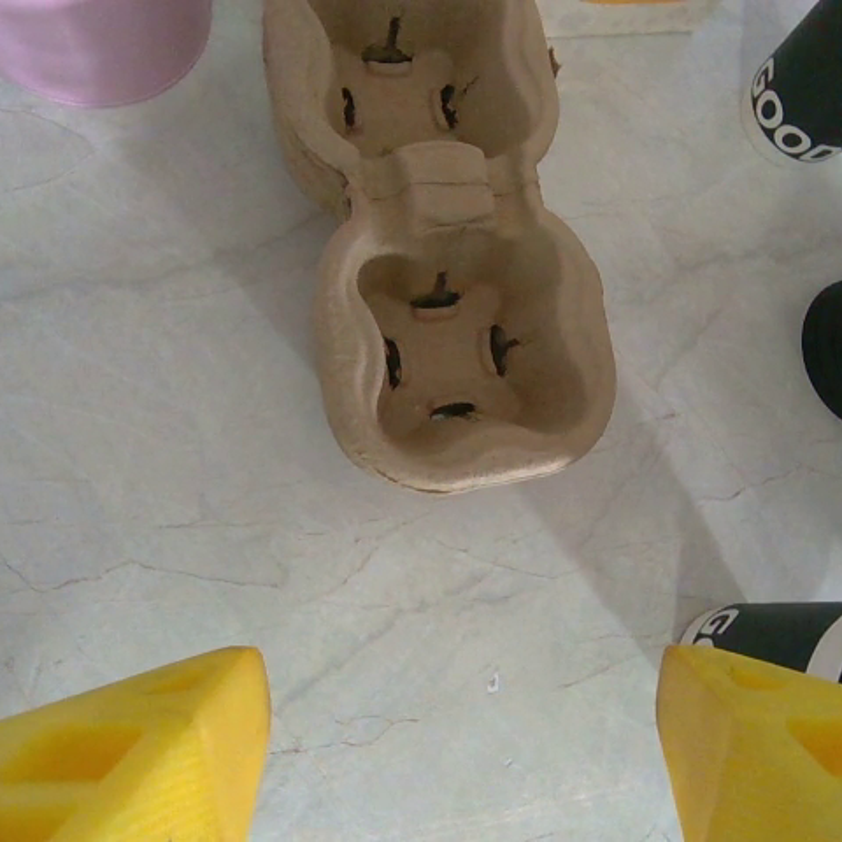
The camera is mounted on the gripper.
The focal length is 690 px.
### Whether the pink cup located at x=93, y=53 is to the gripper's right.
nope

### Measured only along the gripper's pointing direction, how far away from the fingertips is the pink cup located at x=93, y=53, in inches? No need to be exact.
9 in

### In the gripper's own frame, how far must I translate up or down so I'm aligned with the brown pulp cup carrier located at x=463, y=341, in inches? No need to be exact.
down by 1 in

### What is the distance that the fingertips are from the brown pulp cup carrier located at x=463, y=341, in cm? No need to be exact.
21 cm

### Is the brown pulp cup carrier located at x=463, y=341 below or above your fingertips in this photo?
above

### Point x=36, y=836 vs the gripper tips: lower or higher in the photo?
lower

